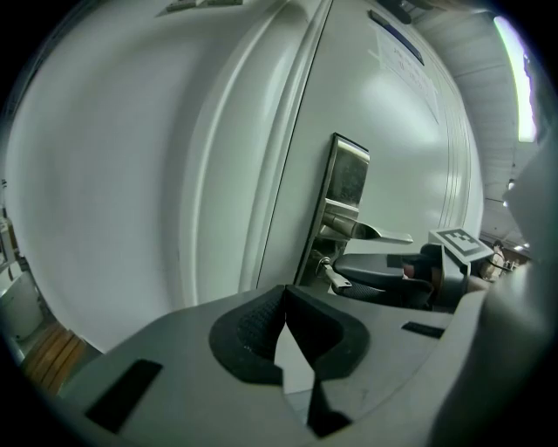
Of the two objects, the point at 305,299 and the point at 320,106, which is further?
the point at 320,106

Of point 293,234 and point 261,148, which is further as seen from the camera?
point 293,234

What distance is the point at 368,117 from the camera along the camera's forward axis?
0.548 feet

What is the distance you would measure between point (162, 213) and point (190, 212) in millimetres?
48

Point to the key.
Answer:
(336,276)

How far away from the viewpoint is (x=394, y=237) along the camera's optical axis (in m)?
0.14

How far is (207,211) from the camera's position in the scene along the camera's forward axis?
0.14 metres

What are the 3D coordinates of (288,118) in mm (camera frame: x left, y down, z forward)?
(-9, -136, 147)

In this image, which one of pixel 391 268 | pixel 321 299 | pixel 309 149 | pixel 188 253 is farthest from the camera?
pixel 309 149

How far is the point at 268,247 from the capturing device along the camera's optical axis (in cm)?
18.6

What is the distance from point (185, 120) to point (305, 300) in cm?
21.7

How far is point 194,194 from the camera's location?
0.418 feet

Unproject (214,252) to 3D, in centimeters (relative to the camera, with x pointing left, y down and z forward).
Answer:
(8.5, 3.9, 15.4)

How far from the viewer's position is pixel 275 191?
16.9 cm

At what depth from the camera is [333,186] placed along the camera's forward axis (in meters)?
0.17

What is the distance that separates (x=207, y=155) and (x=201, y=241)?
0.322ft

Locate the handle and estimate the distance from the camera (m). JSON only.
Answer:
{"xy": [384, 233], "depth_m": 0.138}

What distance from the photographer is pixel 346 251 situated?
8.61 inches

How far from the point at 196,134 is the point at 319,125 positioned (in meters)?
0.16
